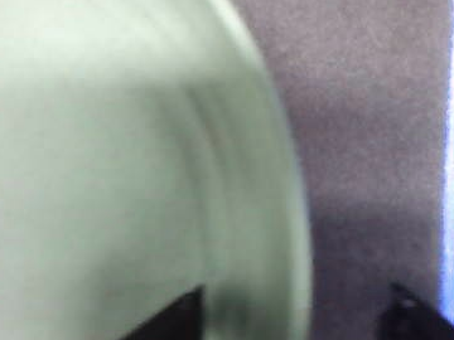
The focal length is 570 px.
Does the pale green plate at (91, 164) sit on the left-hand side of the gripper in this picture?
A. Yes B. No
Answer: A
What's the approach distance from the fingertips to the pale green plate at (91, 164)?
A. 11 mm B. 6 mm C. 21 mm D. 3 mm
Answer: C
